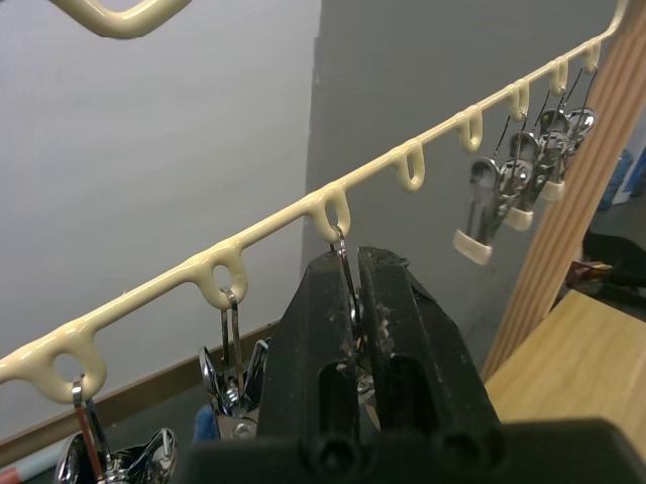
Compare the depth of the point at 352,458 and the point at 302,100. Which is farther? Seen from the camera, of the point at 352,458 and the point at 302,100 the further one is the point at 302,100.
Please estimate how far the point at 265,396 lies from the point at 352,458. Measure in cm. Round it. Measured point to point, the point at 265,396 and the point at 352,458 are 2 cm apart.
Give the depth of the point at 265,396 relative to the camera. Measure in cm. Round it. The camera is separated from the point at 265,396 by 6 cm.
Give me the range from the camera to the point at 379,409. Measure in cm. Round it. The range from the camera to the point at 379,409 is 7 cm.
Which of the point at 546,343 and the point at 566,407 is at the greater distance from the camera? Between the point at 546,343 and the point at 566,407, the one lying at greater depth is the point at 546,343.
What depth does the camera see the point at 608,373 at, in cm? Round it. The camera is separated from the point at 608,373 by 45 cm.
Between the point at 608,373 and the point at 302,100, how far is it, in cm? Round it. The 3D distance between the point at 302,100 and the point at 608,373 comes to 73 cm.
